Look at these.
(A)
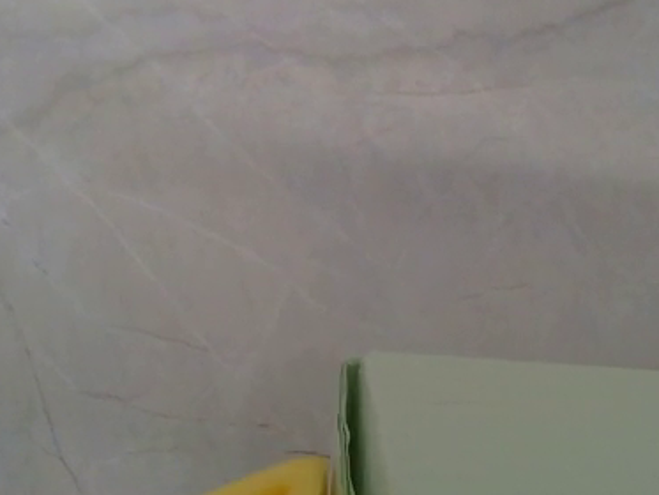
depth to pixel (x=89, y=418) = 17.0 centimeters
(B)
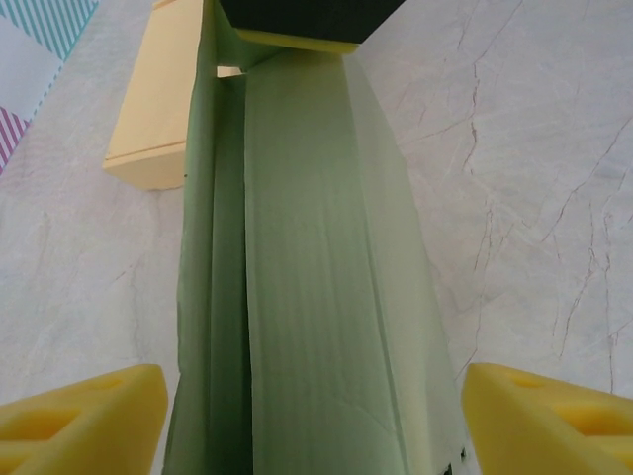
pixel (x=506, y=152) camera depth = 19.5 centimeters
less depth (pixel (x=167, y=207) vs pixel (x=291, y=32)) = pixel (x=291, y=32)
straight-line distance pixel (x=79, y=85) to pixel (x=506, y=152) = 42.9 centimeters
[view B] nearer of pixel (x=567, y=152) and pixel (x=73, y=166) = pixel (x=567, y=152)
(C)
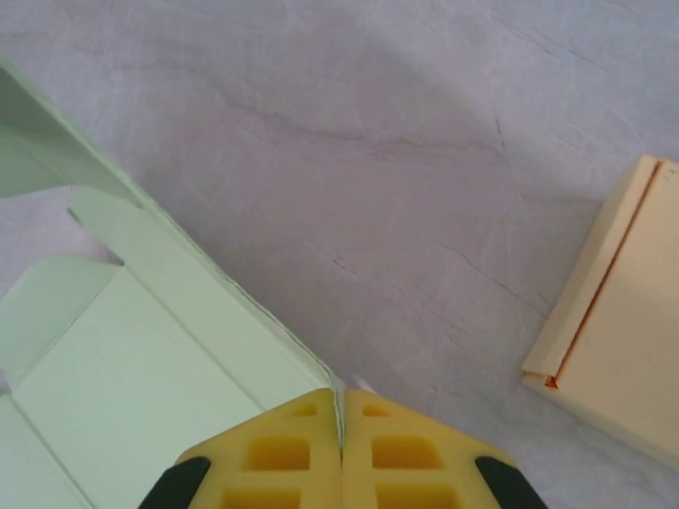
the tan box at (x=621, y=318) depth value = 15.3 centimeters
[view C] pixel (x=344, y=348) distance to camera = 21.9 centimeters
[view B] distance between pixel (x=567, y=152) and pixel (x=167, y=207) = 25.2 centimeters
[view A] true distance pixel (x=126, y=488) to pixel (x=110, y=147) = 8.6 centimeters
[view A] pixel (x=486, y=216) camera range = 18.5 centimeters
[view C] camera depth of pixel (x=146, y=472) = 22.0 centimeters
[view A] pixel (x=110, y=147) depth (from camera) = 18.5 centimeters
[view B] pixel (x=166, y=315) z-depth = 25.4 centimeters
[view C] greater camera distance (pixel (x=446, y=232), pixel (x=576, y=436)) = pixel (x=446, y=232)
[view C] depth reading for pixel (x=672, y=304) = 15.0 centimeters
